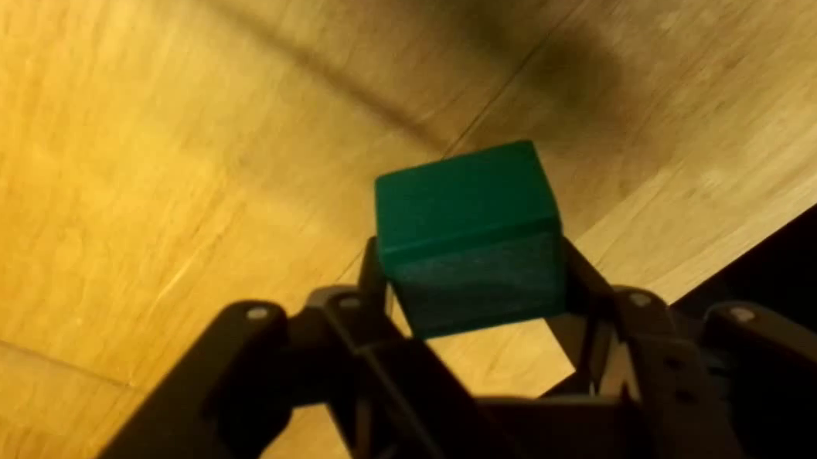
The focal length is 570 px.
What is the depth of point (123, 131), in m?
0.239
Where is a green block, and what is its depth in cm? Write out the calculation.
Pixel: (468, 204)
Endpoints: (379, 257), (561, 224)
Apparent span = √((561 - 379)² + (257 - 224)²) = 185 px
Real span ≈ 4.4 cm
Distance = focal length · real span / apparent span = 570 · 4.4 / 185 = 13.6 cm
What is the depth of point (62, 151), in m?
0.246
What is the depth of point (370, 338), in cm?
11.0
